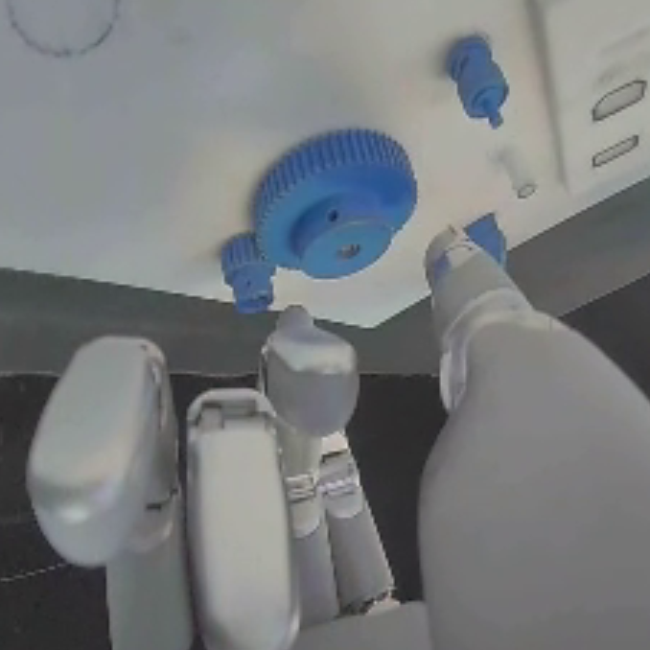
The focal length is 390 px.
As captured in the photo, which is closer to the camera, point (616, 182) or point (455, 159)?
point (455, 159)

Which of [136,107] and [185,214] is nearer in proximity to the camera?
[136,107]

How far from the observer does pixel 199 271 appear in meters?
0.163

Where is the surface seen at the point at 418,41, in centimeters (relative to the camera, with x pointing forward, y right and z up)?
(9.4, 2.3, 6.2)

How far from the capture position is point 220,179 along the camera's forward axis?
4.81 inches

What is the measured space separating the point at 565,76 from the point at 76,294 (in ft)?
0.642

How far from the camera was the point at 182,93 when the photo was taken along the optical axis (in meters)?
0.091

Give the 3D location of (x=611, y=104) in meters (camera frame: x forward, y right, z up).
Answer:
(0.114, 0.105, 0.072)

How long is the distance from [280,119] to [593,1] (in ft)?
0.305

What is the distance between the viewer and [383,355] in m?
0.409

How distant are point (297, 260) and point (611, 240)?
0.956 feet

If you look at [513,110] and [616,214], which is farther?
[616,214]

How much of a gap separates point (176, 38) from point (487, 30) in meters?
0.080

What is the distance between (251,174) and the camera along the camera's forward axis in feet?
0.408

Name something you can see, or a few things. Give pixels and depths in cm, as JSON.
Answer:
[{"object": "gear", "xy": [335, 208], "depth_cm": 12.5}]

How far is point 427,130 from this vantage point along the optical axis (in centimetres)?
12.7

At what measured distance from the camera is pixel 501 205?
0.610 feet

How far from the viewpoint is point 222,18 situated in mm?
78
